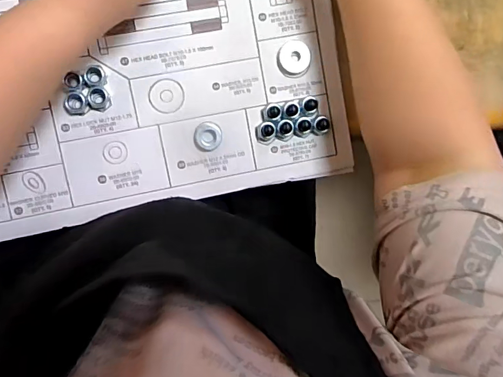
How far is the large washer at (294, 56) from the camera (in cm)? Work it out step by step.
Edges: (294, 39), (294, 77)
True size ≈ 3.4 cm
Size in pixels = 77 - 39 = 38 px
Focal length ≈ 420 px
Distance from the camera = focal length * true size / size in pixels = 420 * 3.4 / 38 = 37.6 cm
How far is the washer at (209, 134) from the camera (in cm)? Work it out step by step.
Edges: (207, 121), (207, 151)
True size ≈ 2.8 cm
Size in pixels = 151 - 121 = 30 px
Distance from the camera = focal length * true size / size in pixels = 420 * 2.8 / 30 = 39.2 cm
